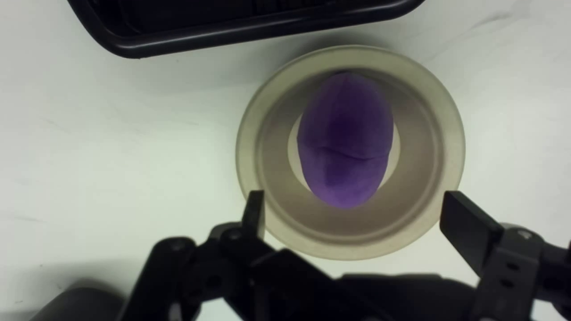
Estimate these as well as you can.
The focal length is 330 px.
The toy at (345, 138) is how far from the camera? about 189 millimetres
For this image, determine the depth of the plate at (250, 146). about 243 millimetres
How far do you reckon the spot at pixel (392, 285) is from the toy at (345, 138)? about 108 millimetres
what depth is the spot at pixel (510, 242) at about 110 millimetres
Estimate the camera's range to the spot at pixel (388, 115). about 202 millimetres
Compare the spot at pixel (392, 285) with the spot at pixel (514, 71): which one is closer to the camera? the spot at pixel (392, 285)
What's the camera's distance to the spot at pixel (472, 58)? about 234 millimetres
